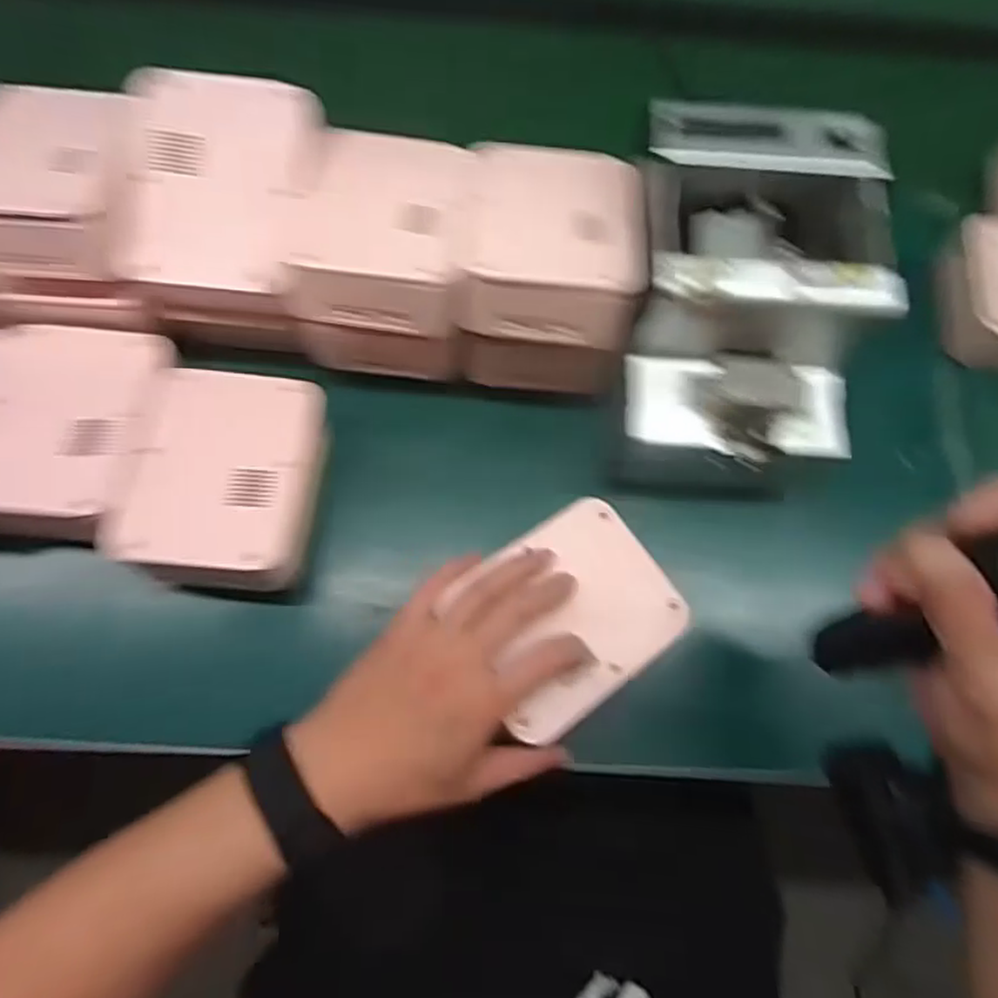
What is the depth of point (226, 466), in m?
0.40
